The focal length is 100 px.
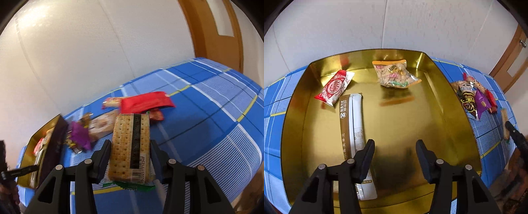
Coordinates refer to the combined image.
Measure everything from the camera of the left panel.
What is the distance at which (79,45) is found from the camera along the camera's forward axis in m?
0.291

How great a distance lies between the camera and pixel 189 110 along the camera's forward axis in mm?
178

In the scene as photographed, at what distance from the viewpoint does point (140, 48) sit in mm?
351

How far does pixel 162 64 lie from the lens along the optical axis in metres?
0.409

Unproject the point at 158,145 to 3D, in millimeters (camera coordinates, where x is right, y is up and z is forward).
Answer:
(48, -51, 156)

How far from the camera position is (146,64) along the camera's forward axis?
1.305 feet

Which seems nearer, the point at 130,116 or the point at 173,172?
the point at 173,172

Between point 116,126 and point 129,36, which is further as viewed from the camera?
point 129,36

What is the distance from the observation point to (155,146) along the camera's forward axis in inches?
3.95

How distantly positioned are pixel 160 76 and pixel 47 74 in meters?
0.464

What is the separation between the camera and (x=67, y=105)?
41.9cm

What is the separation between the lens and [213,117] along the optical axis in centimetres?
14.1

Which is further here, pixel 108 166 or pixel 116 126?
pixel 116 126

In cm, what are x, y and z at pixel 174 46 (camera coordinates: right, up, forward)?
(21.0, 31.9, 36.3)

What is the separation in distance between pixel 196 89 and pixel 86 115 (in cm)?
29.3

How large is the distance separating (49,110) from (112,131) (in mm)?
428

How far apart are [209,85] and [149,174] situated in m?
0.261

